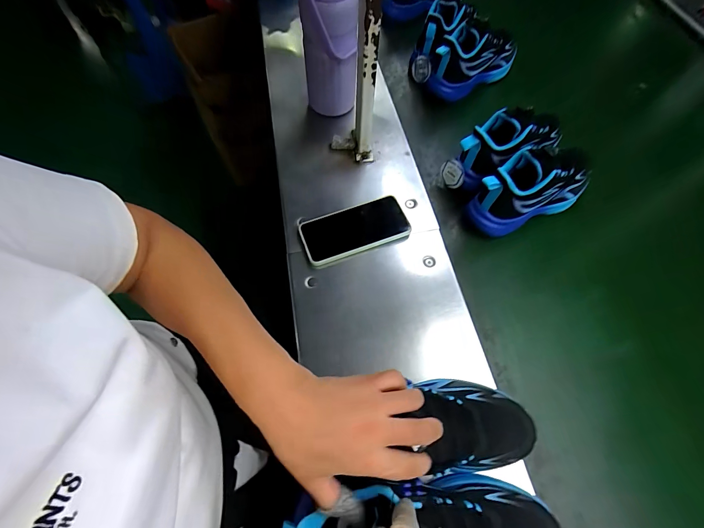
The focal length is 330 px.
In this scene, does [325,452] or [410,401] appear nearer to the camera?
[325,452]

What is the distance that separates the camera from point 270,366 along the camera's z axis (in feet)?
0.88

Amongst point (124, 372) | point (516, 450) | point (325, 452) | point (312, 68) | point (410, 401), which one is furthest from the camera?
point (312, 68)

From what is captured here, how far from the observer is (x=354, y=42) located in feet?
1.65

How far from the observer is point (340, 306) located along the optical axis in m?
0.47

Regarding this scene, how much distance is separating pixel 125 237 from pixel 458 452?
0.34 meters

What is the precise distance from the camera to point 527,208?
0.49 m

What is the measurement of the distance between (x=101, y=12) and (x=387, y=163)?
1.37m

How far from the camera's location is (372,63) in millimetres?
444

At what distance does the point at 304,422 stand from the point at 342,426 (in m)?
0.03

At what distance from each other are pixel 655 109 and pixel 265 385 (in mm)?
1371

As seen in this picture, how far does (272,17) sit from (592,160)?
43.34 inches

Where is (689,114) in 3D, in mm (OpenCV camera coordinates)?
(985, -435, 964)

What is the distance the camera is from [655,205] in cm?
89.6

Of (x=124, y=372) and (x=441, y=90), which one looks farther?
(x=441, y=90)

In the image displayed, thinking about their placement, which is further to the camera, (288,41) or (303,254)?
(288,41)

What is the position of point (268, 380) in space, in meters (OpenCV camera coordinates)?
(-0.066, 0.092, 0.260)

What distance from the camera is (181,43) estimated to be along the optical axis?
1048 millimetres

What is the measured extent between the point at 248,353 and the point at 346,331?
222mm

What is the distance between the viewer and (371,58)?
1.441ft

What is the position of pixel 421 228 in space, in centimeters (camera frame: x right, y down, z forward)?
(10.9, -5.6, 52.0)

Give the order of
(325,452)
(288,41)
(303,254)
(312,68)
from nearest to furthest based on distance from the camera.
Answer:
(325,452) → (303,254) → (312,68) → (288,41)

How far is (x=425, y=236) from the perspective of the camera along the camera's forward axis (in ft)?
1.70
